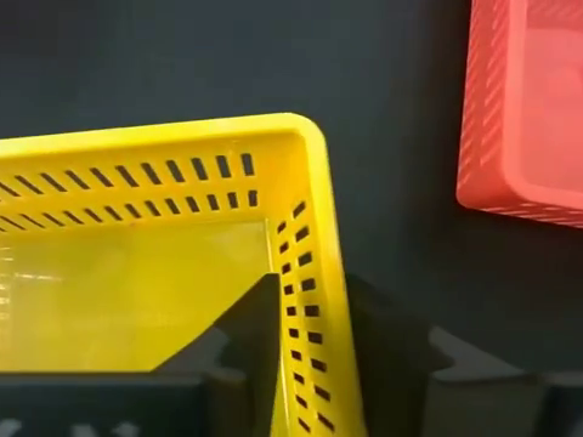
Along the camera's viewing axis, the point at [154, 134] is 8.8 cm out.
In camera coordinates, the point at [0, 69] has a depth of 16.7 cm.
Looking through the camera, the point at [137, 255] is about 14.5 cm away.
